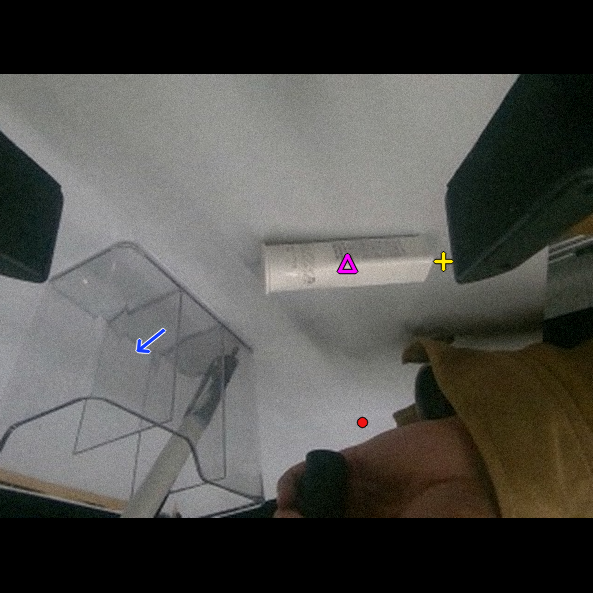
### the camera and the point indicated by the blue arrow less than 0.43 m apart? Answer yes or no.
yes

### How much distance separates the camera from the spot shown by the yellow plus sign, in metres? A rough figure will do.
0.24

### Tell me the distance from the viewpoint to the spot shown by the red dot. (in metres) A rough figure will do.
0.40

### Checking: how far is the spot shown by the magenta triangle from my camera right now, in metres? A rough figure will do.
0.20

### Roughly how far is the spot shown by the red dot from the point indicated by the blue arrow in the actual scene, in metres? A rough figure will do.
0.28

